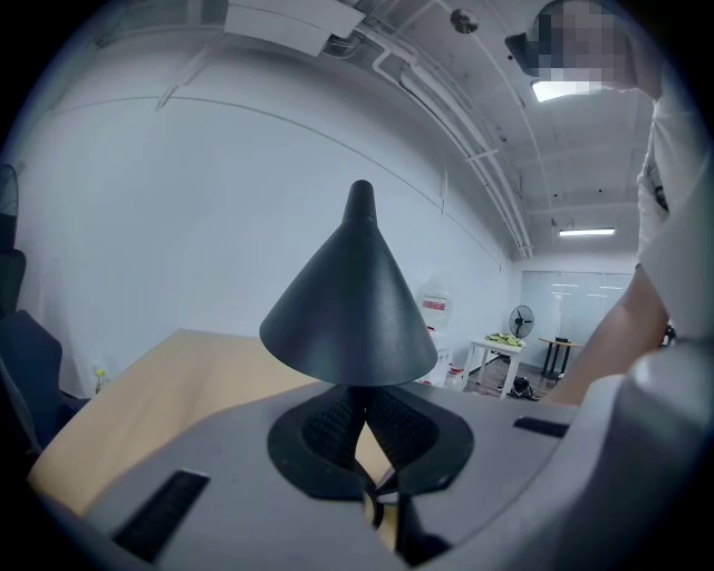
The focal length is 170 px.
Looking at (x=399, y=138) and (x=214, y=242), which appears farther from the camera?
(x=399, y=138)

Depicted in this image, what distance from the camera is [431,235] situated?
1.555 metres

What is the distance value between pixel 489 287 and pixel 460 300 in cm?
119.2

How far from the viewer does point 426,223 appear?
1.515 metres

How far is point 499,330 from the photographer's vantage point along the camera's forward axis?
10.238ft

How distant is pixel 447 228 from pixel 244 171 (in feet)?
6.312

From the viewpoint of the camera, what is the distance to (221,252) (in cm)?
70.3

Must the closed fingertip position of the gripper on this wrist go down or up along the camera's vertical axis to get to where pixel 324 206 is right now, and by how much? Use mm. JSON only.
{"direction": "up", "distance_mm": 560}

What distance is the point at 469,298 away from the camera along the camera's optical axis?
2.070m

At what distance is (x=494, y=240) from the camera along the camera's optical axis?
2689 mm

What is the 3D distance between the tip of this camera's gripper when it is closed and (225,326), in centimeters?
94.3

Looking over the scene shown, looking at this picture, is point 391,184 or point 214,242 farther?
point 391,184

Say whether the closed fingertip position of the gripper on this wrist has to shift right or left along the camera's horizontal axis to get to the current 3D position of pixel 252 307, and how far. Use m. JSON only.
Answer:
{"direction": "left", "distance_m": 0.573}

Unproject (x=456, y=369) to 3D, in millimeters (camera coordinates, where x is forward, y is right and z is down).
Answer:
(1407, 952, 804)

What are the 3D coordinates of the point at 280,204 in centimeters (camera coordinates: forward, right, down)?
(84.9, -44.5, -47.0)

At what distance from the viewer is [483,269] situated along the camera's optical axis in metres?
2.354

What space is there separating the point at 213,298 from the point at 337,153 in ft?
3.950

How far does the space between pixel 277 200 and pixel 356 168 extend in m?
0.637

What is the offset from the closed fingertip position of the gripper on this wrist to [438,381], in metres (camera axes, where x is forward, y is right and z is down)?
(1.169, 0.692, 0.778)

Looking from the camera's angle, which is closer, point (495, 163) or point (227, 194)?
point (227, 194)

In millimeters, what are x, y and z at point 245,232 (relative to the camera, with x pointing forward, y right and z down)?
(765, -593, -288)

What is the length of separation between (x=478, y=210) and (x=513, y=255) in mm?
2708

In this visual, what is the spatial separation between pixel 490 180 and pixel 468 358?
2257 millimetres

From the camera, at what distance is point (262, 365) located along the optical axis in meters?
0.540

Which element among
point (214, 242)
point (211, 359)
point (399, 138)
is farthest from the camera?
point (399, 138)

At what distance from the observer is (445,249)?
67.02 inches

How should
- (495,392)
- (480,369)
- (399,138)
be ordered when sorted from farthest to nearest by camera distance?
(480,369), (495,392), (399,138)
